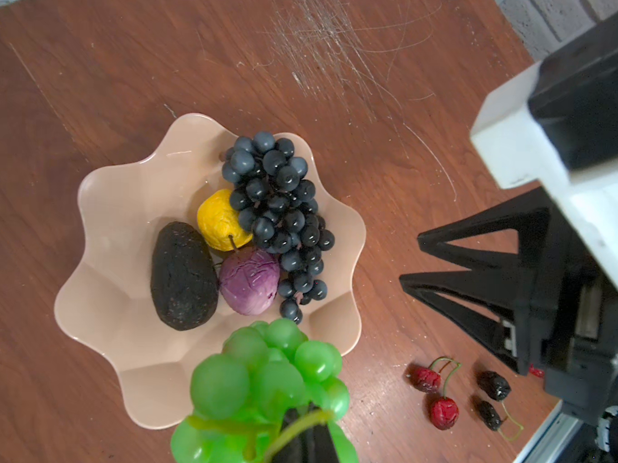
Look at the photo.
| the point at column 94, row 294 depth from viewpoint | 24.4 cm |
| depth order the point at column 463, row 79 vs the point at column 83, row 201 - farther | the point at column 463, row 79 |
| sensor-to-point at column 279, row 183 distance | 24.8 cm |
| the point at column 309, row 119 observed depth | 37.9 cm |
| the point at column 170, row 390 depth estimate | 25.0 cm |
